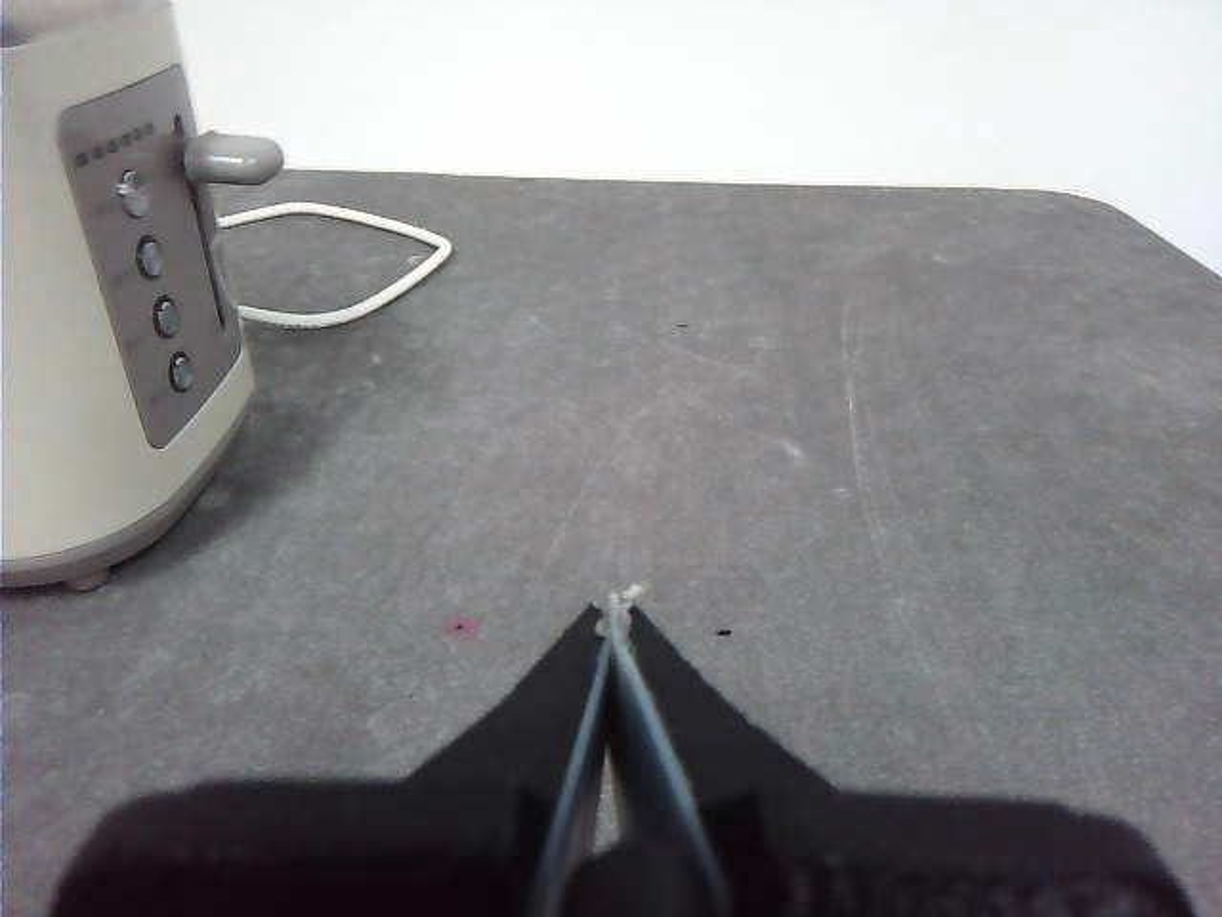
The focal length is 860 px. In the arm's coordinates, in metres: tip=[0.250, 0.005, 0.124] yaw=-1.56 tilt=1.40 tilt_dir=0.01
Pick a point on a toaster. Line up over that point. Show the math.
Toaster: at (105, 325)
Spot straight below the gripper: below the picture
Gap right in the picture: about -0.155 m
Gap up in the picture: about 0.141 m
Picture right, in the arm's axes = (cos(yaw), sin(yaw)) = (cos(-1.56), sin(-1.56)) = (0.011, -1.000)
Picture up, in the arm's axes = (-sin(yaw), cos(yaw)) = (1.000, 0.011)
Move = gap right * picture right + gap up * picture up = -0.155 * (0.011, -1.000) + 0.141 * (1.000, 0.011) = (0.139, 0.157) m
Goal = tip + move = (0.250, 0.005) + (0.139, 0.157) = (0.389, 0.162) m
Length of the move = sqrt(0.139^2 + 0.157^2) = 0.210 m
Lined up to begin with (within 0.02 m)? 0.210 >= 0.02, so no
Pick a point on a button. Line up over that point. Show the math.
Button: at (151, 258)
Spot straight below the gripper: below the picture
Gap right in the picture: about -0.152 m
Gap up in the picture: about 0.170 m
Picture right, in the arm's axes = (cos(yaw), sin(yaw)) = (cos(-1.56), sin(-1.56)) = (0.011, -1.000)
Picture up, in the arm's axes = (-sin(yaw), cos(yaw)) = (1.000, 0.011)
Move = gap right * picture right + gap up * picture up = -0.152 * (0.011, -1.000) + 0.170 * (1.000, 0.011) = (0.168, 0.154) m
Goal = tip + move = (0.250, 0.005) + (0.168, 0.154) = (0.418, 0.159) m
Length of the move = sqrt(0.168^2 + 0.154^2) = 0.228 m
Lined up to begin with (within 0.02 m)? 0.228 >= 0.02, so no
